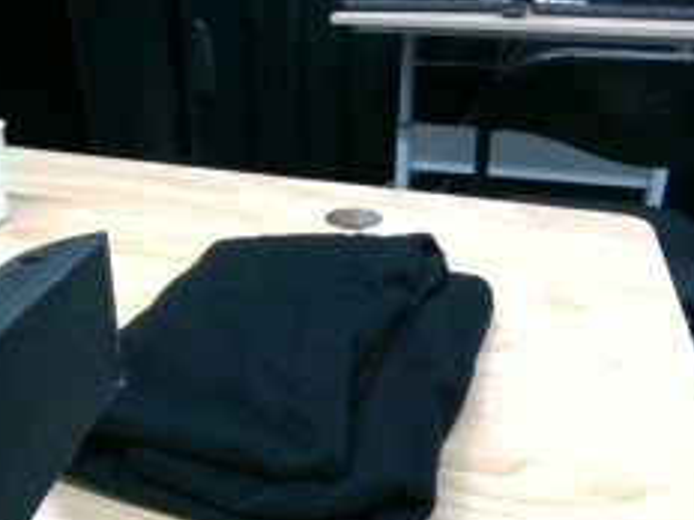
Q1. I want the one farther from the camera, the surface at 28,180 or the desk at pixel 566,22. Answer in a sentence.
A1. Comparing how far the surface at 28,180 and the desk at pixel 566,22 are from the camera, the farther is the desk at pixel 566,22.

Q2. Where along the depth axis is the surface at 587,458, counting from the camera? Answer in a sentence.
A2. From where the picture was taken, the surface at 587,458 is about 11.8 inches away.

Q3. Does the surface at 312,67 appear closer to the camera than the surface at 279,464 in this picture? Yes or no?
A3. No

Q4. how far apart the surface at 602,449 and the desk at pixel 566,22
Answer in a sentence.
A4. Measured point to point, the surface at 602,449 and the desk at pixel 566,22 are 54.4 inches apart.

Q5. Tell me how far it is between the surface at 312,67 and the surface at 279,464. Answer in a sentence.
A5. In the real scene, the surface at 312,67 and the surface at 279,464 are separated by 82.8 inches, point to point.

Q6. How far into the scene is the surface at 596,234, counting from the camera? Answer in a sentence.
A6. The distance between the lens and the surface at 596,234 is 21.0 inches.

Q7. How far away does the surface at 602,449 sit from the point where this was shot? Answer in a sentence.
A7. The scene depth at the surface at 602,449 is 12.0 inches.

